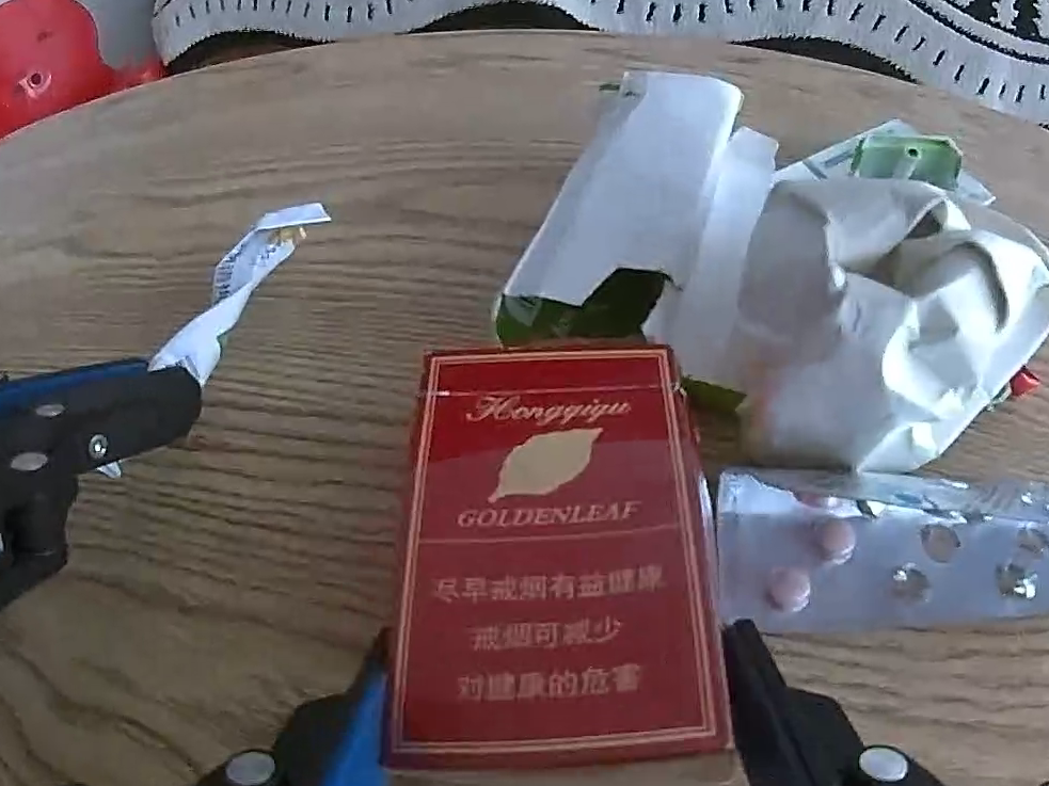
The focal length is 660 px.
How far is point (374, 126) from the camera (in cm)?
25.8
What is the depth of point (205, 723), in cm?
12.1
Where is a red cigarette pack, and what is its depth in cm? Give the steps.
Position in the image: (555, 587)
Edges: (403, 561), (709, 552)
Size in the image = sqrt((709 - 403)^2 + (561 - 552)^2) = 306 px
Physical size: about 5.3 cm
Depth = focal length * physical size / size in the image = 660 * 5.3 / 306 = 11.4 cm
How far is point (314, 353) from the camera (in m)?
0.179
